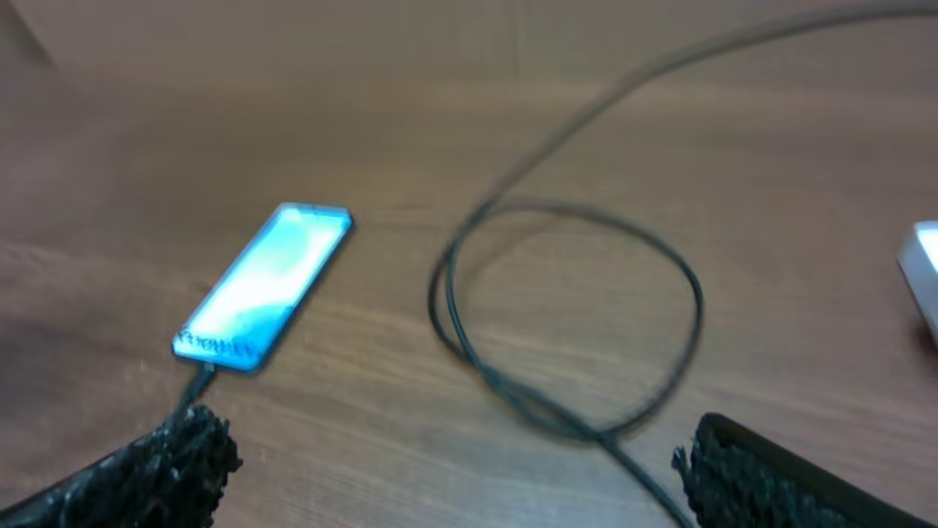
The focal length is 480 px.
**How far should the hand move laterally to line up with the phone at pixel <226, 338>?
(A) 168 mm to the left (B) 168 mm to the right**
A

**Along the gripper's pointing direction, would the phone at pixel <226, 338> lie beyond a 80 mm advance?
(A) Yes (B) No**
A

